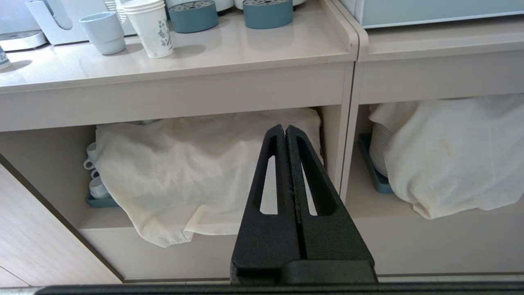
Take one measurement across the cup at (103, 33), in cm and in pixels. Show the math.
Real size: about 7.1 cm
Endpoints: (89, 39), (121, 27)
Size in the image = sqrt((121 - 89)^2 + (39 - 27)^2) = 34 px
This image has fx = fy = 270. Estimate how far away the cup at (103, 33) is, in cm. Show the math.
Depth = focal length * real size / size in the image = 270 * 7.1 / 34 = 56.4 cm
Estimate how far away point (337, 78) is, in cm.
48.9
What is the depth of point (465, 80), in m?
0.480
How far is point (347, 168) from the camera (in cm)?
63.6
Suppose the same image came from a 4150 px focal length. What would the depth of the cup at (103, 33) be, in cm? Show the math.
Depth = focal length * real size / size in the image = 4150 * 7.1 / 34 = 866.6 cm
